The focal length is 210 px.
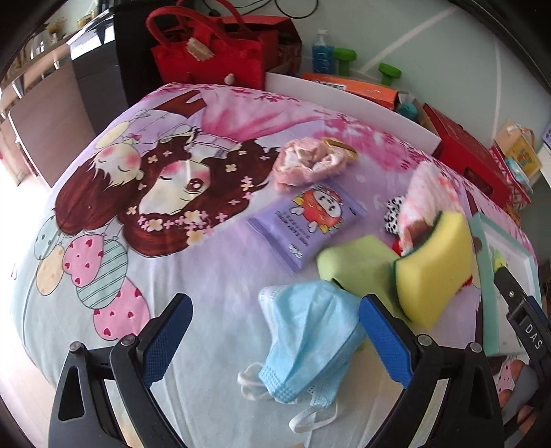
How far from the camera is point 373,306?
91 millimetres

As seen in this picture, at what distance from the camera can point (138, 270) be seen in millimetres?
162

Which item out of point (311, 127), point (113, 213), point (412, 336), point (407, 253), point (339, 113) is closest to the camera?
point (412, 336)

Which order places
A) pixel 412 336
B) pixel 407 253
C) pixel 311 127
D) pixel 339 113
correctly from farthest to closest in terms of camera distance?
pixel 339 113 → pixel 311 127 → pixel 407 253 → pixel 412 336

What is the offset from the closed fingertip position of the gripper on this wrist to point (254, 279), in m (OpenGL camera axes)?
(-0.016, 0.001, -0.038)

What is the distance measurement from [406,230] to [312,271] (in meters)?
0.088

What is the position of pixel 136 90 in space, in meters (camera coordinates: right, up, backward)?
(-0.374, 0.398, -0.379)

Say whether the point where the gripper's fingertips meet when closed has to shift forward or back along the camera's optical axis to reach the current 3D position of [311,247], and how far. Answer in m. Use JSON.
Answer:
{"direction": "forward", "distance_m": 0.044}

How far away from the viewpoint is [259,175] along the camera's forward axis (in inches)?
9.01

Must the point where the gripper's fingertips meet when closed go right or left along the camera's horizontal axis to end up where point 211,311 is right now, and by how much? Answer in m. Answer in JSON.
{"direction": "left", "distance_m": 0.049}

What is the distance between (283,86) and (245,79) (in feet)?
0.286

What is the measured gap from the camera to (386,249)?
0.593ft

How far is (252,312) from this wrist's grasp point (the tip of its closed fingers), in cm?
3.8

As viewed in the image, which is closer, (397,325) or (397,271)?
(397,325)

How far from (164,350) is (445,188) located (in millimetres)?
292

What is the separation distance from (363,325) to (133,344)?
0.358 ft

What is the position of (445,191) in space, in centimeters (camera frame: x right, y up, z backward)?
(19.4, 5.3, -17.9)

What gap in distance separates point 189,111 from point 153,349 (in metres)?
0.346

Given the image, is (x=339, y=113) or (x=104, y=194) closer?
(x=104, y=194)

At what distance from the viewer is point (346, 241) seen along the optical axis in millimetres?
199

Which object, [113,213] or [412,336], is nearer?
[412,336]

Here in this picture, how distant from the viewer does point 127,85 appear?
0.341 m

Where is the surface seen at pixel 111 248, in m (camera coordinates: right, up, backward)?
(-0.165, -0.011, -0.167)

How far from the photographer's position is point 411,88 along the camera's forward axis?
454 mm

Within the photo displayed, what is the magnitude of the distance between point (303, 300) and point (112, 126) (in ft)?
1.296

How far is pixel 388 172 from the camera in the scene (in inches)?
10.60

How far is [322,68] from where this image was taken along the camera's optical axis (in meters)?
0.483
